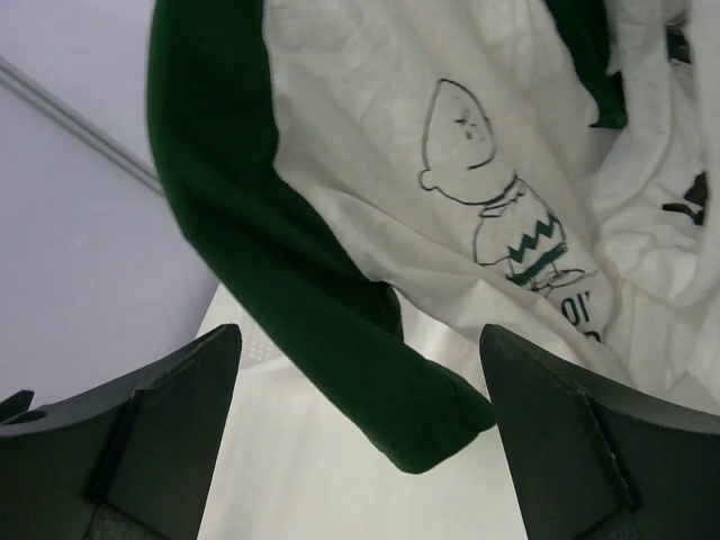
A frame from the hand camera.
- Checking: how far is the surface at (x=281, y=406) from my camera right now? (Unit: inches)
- About 26.2 in from the camera.
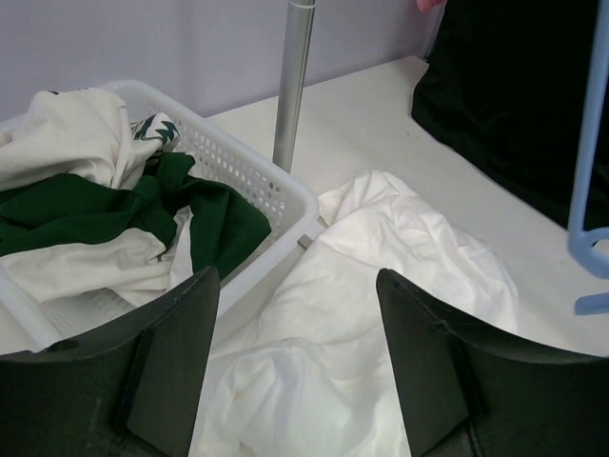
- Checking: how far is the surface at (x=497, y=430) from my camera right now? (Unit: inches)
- About 2.6 in from the camera.
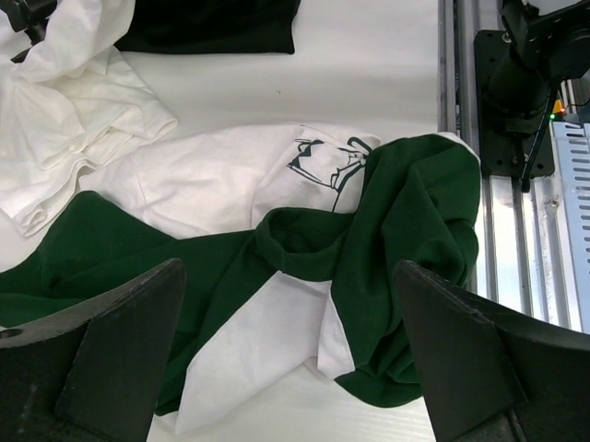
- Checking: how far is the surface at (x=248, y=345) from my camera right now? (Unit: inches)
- About 11.5 in from the camera.
